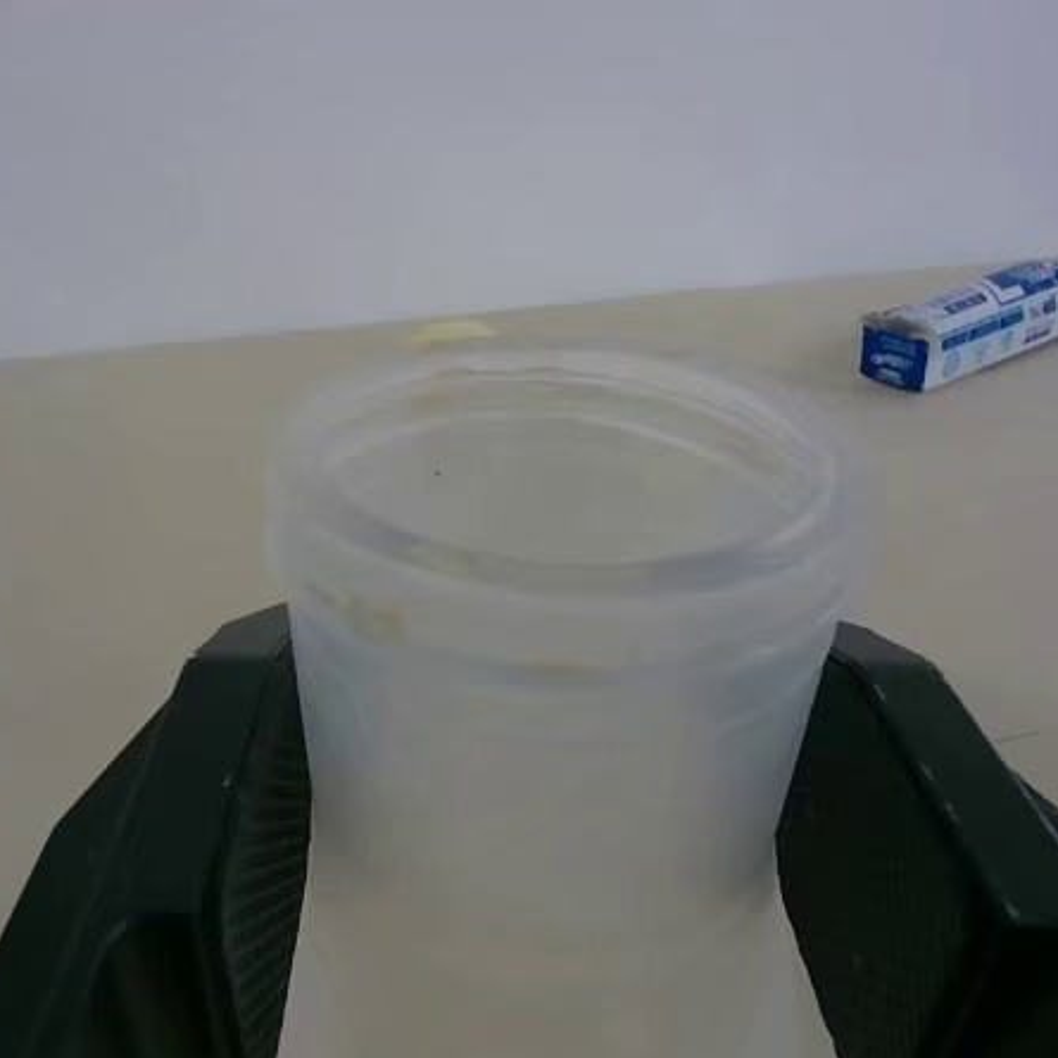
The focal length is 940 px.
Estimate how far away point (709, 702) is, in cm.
6.7
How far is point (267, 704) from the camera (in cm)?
7.0
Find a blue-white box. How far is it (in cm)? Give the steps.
Pixel: (921, 345)
Endpoints: (965, 289), (989, 361)
Size in pixels = sqrt((989 - 965)**2 + (361 - 289)**2) = 76 px
Actual size ~ 3.8 cm
Distance = focal length * actual size / size in pixels = 940 * 3.8 / 76 = 47.0 cm
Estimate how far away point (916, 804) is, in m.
0.06
